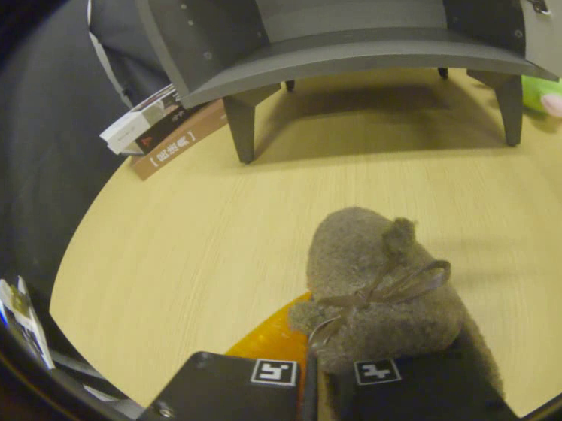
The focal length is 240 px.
Camera-to-brown book @ (177,143) range? In millimeters, please.
Answer:
Approx. 431 millimetres
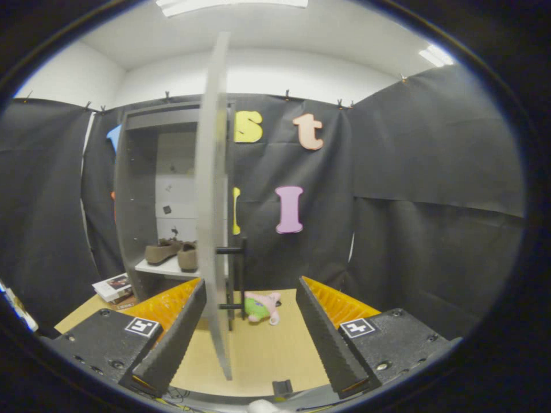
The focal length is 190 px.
Camera-to-surface at (257,225) range? In millimeters, please.
Answer:
Approx. 1071 millimetres
